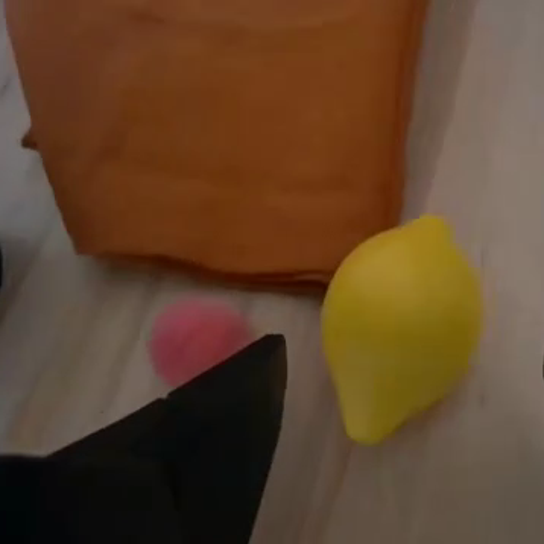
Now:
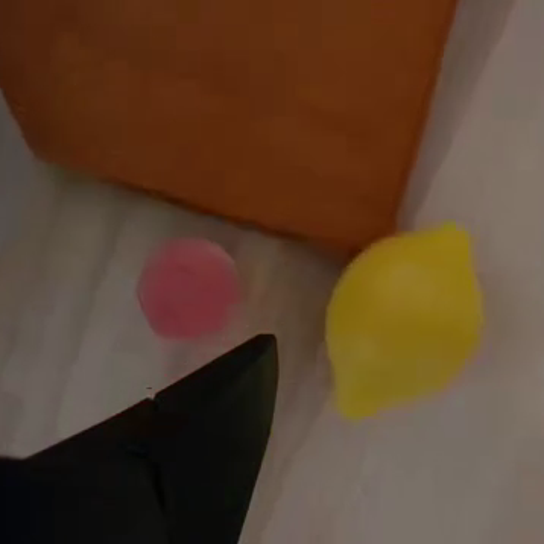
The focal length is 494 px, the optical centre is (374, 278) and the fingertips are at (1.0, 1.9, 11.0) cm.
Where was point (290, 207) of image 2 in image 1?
[290, 251]
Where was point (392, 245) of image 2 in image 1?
[376, 241]
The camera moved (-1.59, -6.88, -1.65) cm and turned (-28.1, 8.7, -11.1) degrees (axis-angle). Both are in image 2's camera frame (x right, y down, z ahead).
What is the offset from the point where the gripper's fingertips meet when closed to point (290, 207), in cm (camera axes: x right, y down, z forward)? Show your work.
Same point in image 1: (290, 251)
Lens distortion: small
Corrected for the turn = (290, 251) rotated by (28.1, -8.7, 11.1) degrees = (222, -57)
Shift in y = -57 - 207 = -264 px
Pixels from centre = -57 - 278 = -335 px
Depth = (focal length * move down - pixels from centre * move ahead) / shift = (494 * (-6.88) - (-335) * (-1.65)) / (-264) = (-3398.72 - 552.75) / (-264) = -3951.47 / (-264) = 15.0 cm
Right of the camera = (x - centre x) * depth / focal length = (290 - 374) * 15.0 / 494 = -2.6 cm
Down from the camera = (y - centre y) * depth / focal length = (207 - 278) * 15.0 / 494 = -2.2 cm
From the fingertips = (right, down, depth) - fingertips = (-2.6, -2.2, 15.0) - (1.0, 1.9, 11.0) = (-3.6, -4.1, 4.0) cm
Is that point where the fingertips would close? no
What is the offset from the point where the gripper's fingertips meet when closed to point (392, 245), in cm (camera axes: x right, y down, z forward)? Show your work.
Same point in image 1: (376, 241)
Lens distortion: small
Corrected for the turn = (376, 241) rotated by (28.1, -8.7, 11.1) degrees = (328, -43)
Shift in y = -43 - 245 = -288 px
Pixels from centre = -43 - 278 = -321 px
Depth = (focal length * move down - pixels from centre * move ahead) / shift = (494 * (-6.88) - (-321) * (-1.65)) / (-288) = (-3398.72 - 529.65) / (-288) = -3928.37 / (-288) = 13.6 cm
Right of the camera = (x - centre x) * depth / focal length = (392 - 374) * 13.6 / 494 = 0.5 cm
Down from the camera = (y - centre y) * depth / focal length = (245 - 278) * 13.6 / 494 = -0.9 cm
From the fingertips = (right, down, depth) - fingertips = (0.5, -0.9, 13.6) - (1.0, 1.9, 11.0) = (-0.5, -2.8, 2.6) cm
Is that point where the fingertips would close? no
